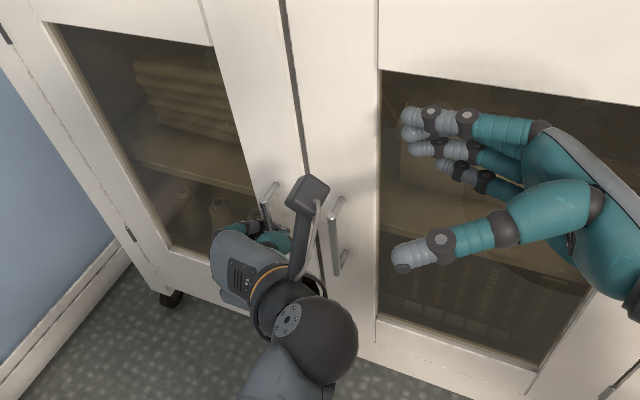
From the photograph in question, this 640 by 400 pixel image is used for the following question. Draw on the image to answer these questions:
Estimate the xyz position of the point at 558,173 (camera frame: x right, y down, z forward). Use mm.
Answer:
(138, -15, 259)

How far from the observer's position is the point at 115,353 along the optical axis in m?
0.948

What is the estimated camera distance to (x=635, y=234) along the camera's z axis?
0.738 feet

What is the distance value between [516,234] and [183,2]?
12.73 inches

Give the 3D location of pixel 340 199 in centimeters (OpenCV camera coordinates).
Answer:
(2.2, -0.1, 48.0)

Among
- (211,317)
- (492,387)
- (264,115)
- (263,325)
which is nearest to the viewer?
(263,325)

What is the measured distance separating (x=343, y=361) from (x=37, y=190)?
0.781 m

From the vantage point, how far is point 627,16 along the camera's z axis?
263mm

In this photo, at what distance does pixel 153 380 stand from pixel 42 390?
0.749ft

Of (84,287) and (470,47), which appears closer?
(470,47)

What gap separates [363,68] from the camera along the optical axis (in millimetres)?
361

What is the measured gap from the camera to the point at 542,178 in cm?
27.8

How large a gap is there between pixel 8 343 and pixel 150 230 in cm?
40.5

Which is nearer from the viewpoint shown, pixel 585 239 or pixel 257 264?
pixel 585 239

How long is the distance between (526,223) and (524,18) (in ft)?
0.453

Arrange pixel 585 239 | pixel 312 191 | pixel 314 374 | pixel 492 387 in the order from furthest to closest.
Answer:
pixel 492 387, pixel 312 191, pixel 314 374, pixel 585 239

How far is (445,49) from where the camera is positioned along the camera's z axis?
32.2cm

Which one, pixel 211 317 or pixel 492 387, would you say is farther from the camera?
pixel 211 317

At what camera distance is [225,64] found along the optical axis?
0.414 meters

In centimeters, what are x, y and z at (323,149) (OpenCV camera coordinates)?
(0.3, -5.0, 44.6)

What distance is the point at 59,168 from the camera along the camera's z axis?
87.5 centimetres

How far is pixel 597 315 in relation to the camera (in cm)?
45.7

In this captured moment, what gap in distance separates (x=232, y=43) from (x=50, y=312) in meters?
0.810
